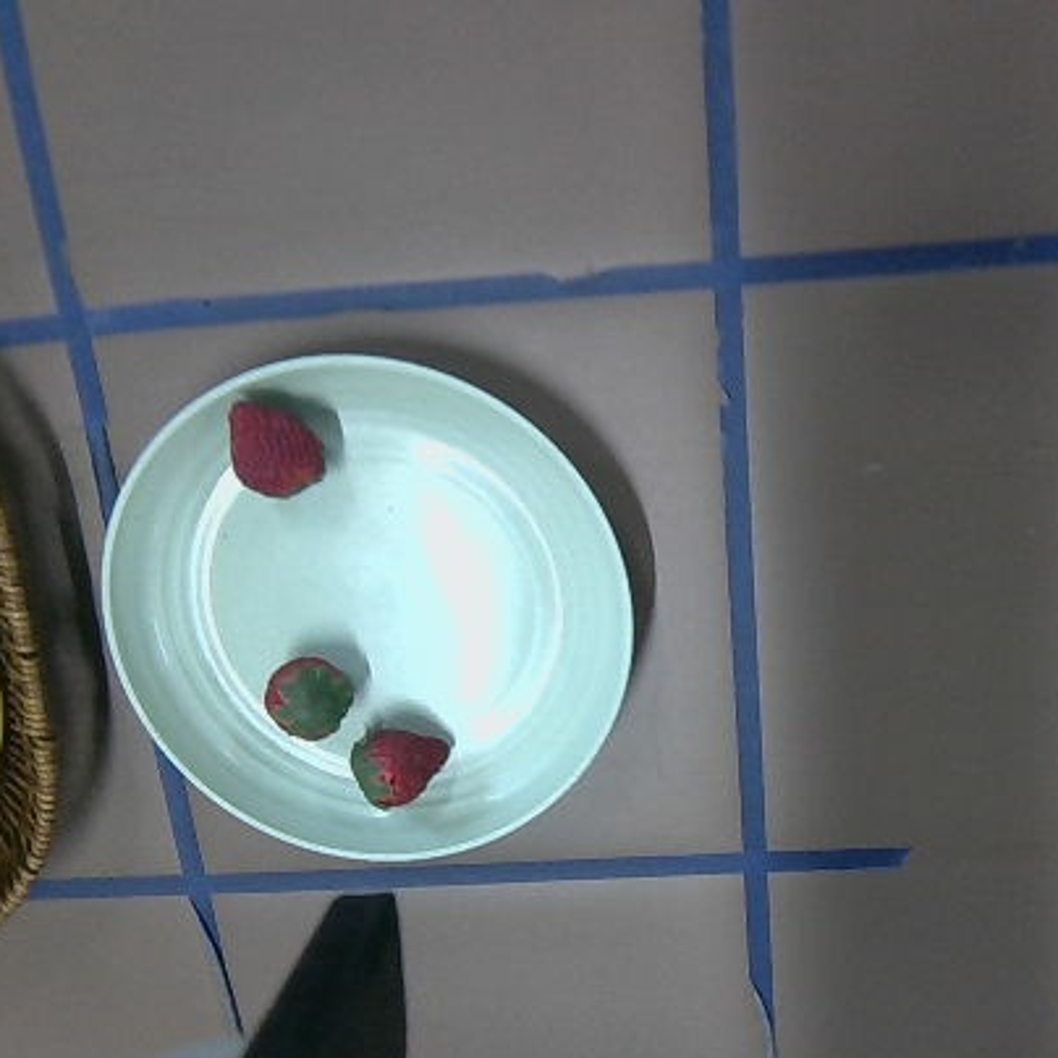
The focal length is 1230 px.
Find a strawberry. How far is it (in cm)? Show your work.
Location: (276, 451)
Edge pixels: (231, 449), (323, 449)
Size in pixels = 323 - 231 = 92 px
Real size ≈ 3.1 cm
Depth = focal length * real size / size in pixels = 1230 * 3.1 / 92 = 41.4 cm
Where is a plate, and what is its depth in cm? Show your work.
Location: (451, 569)
Edge pixels: (103, 608), (629, 608)
Size in pixels = 629 - 103 = 526 px
Real size ≈ 19.6 cm
Depth = focal length * real size / size in pixels = 1230 * 19.6 / 526 = 45.8 cm
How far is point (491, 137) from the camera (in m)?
0.42
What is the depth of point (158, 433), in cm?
43.0
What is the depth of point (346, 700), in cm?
47.2
